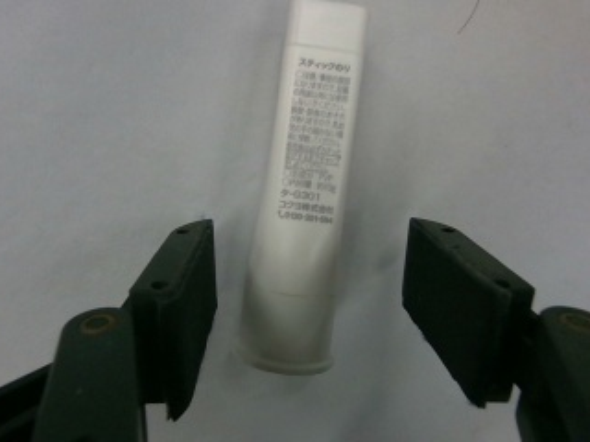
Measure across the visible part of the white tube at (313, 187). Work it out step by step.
Actual span ≈ 1.9 cm
Opposite edges: (266, 183), (345, 191)
Span in pixels = √((345 - 266)² + (191 - 183)²) = 79 px
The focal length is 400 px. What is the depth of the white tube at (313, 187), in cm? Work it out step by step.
Distance = focal length · actual span / span in pixels = 400 · 1.9 / 79 = 9.6 cm
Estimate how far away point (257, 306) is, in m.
0.10
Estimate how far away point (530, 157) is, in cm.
11.9
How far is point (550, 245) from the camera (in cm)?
12.1
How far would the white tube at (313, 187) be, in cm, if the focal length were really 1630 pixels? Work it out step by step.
Distance = focal length · actual span / span in pixels = 1630 · 1.9 / 79 = 39.2 cm
